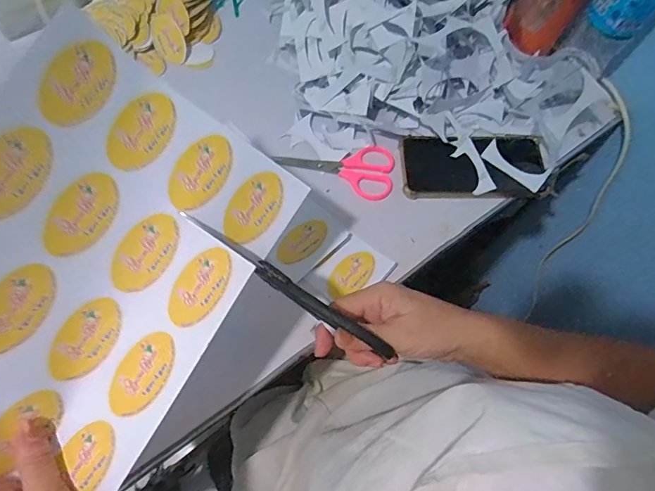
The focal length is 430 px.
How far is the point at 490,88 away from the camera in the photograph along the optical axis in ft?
1.75

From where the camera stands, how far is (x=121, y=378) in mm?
308

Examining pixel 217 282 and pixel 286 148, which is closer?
pixel 217 282

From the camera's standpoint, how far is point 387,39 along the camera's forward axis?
1.617ft

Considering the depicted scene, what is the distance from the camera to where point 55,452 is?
0.30m

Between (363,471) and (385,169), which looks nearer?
(363,471)

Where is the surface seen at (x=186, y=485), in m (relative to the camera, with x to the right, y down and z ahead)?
(-0.354, 0.600, 1.078)

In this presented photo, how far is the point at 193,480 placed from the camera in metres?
1.09

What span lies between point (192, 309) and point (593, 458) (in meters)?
0.26

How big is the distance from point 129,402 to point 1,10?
534 millimetres

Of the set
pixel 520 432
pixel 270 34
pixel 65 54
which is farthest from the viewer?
pixel 270 34

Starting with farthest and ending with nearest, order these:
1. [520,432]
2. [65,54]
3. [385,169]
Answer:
[385,169], [65,54], [520,432]

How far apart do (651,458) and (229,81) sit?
1.788ft

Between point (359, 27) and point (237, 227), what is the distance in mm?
301

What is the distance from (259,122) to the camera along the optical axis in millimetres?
533

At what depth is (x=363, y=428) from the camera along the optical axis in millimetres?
380

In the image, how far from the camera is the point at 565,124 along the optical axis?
54.4cm

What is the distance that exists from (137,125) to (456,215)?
13.55 inches

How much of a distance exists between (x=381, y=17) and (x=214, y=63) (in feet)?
0.74

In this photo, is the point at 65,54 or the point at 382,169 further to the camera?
the point at 382,169

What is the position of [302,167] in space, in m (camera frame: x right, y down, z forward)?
(-0.030, -0.093, 0.512)

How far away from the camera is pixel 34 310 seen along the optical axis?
286 mm

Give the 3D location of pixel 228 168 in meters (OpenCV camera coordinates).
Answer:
(-0.077, -0.060, 0.335)
